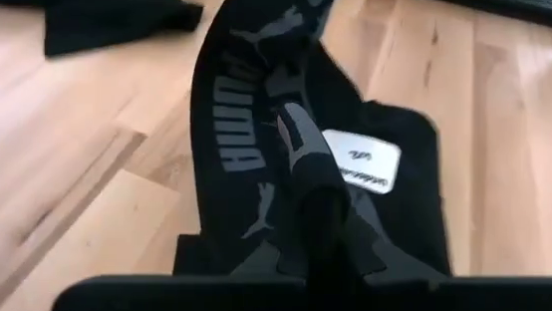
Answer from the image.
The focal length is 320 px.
the depth at the surface at x=503, y=170?
0.24 meters.

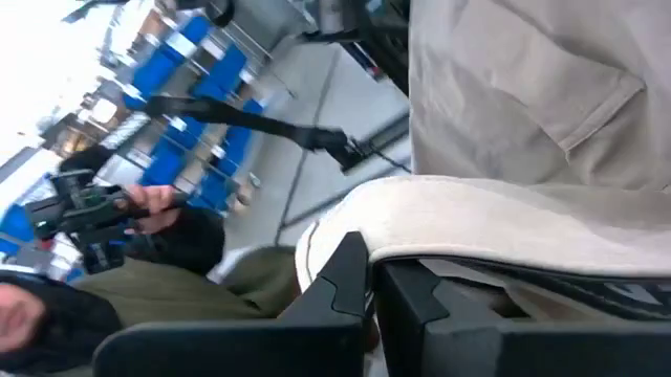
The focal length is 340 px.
the depth at the surface at x=306, y=129?
0.83 meters.

